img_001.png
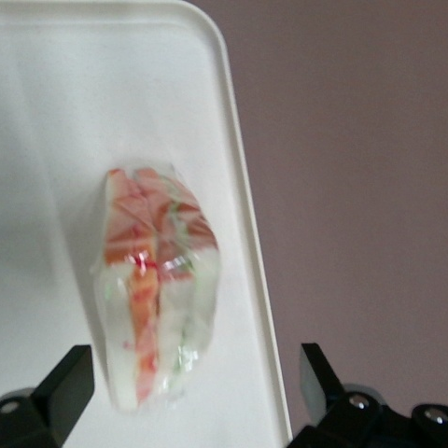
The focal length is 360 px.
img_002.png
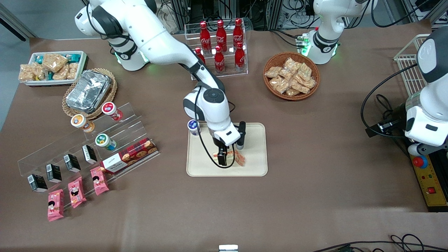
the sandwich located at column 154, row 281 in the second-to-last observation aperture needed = 64 mm
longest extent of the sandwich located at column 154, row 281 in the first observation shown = 145 mm
